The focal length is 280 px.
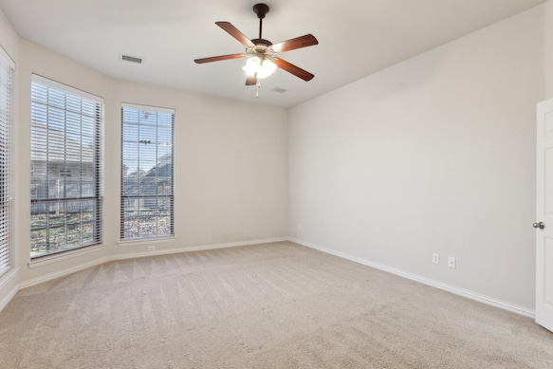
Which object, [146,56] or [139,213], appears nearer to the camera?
[146,56]

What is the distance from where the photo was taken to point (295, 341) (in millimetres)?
2294

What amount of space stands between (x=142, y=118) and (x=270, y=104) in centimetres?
262

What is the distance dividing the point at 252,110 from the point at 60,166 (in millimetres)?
3566

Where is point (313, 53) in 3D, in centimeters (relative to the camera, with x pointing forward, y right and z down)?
(372, 48, -172)

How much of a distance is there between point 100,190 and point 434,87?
5110 millimetres

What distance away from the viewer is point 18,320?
2608mm

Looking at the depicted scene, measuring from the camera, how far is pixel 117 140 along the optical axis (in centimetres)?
475

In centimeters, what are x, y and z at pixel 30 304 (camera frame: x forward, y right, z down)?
(296, -262, 127)

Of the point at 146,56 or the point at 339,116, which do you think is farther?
the point at 339,116

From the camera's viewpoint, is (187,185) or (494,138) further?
(187,185)

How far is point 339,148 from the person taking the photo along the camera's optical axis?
5.12 m

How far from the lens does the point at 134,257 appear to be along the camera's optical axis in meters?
4.84

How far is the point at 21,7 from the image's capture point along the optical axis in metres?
2.77

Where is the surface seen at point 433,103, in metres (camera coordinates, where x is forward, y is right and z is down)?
(3.63, 1.99, -1.03)

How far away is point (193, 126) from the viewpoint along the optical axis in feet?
17.7

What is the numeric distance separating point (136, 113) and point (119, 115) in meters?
0.27

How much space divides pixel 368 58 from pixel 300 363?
12.2 ft

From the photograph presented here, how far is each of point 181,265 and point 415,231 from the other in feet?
11.5

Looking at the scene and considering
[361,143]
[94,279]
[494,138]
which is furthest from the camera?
[361,143]

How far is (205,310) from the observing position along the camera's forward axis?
2.85 meters

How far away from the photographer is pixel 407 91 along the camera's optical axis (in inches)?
155

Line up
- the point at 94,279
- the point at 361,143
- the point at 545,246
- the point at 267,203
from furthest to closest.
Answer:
the point at 267,203, the point at 361,143, the point at 94,279, the point at 545,246
